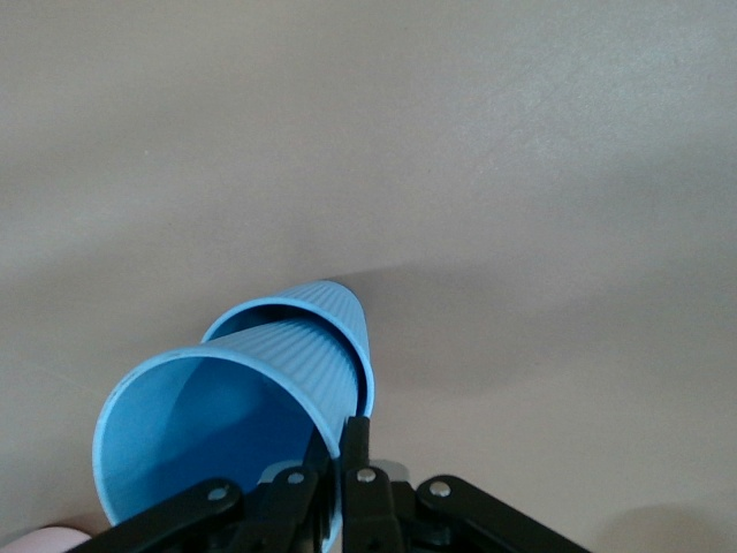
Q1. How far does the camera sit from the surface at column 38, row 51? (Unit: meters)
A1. About 0.290 meters

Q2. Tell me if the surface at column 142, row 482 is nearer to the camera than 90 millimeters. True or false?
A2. False

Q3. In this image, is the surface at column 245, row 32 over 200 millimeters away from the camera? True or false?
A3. True

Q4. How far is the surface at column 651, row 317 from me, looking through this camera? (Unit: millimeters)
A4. About 285 millimeters

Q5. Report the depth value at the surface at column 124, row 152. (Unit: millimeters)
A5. About 297 millimeters

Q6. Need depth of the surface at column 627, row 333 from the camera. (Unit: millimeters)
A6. About 289 millimeters

